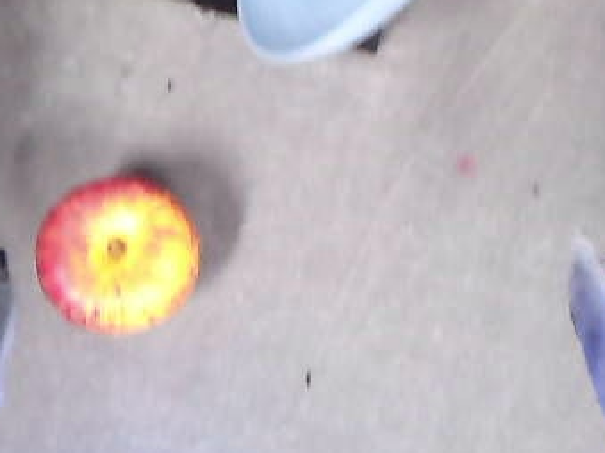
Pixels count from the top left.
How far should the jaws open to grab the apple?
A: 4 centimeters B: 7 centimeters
B
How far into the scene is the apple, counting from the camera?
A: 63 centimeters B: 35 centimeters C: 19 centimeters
B
